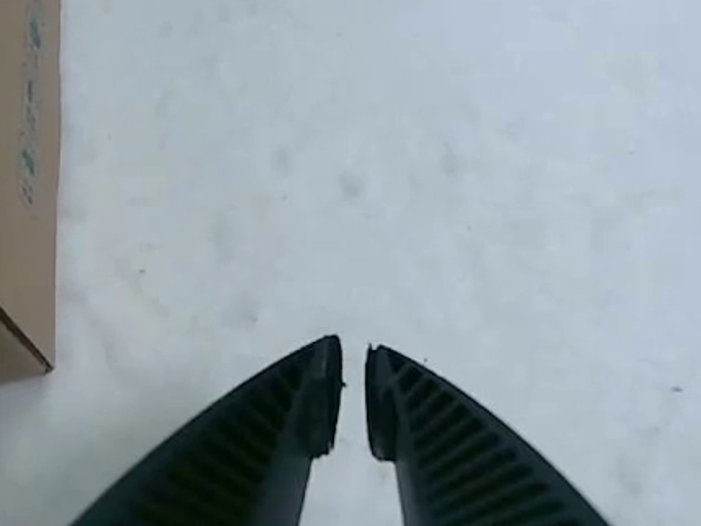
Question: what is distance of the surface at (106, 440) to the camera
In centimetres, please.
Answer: I'd estimate 17.2 centimeters.

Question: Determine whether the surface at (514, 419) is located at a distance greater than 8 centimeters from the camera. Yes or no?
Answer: yes

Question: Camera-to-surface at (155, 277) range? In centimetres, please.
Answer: 19.1 centimeters from the camera.

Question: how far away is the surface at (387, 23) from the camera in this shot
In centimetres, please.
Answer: Approximately 23.3 centimeters.

